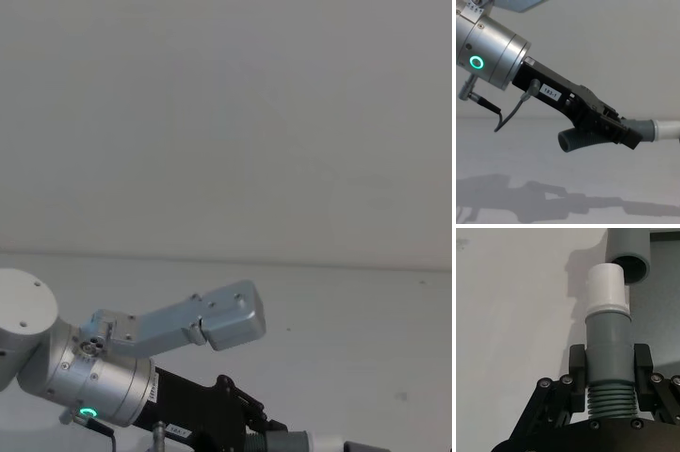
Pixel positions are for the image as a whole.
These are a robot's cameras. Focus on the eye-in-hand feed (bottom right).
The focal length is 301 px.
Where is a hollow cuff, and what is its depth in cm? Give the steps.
Position in the image: (627, 244)
Edge pixels: (606, 248), (650, 248)
Apparent size = 650 - 606 = 44 px
True size ~ 3.0 cm
Depth = focal length * true size / apparent size = 301 * 3.0 / 44 = 20.5 cm
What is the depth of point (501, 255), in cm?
30.8
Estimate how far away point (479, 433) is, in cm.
24.6
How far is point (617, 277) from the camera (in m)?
0.18
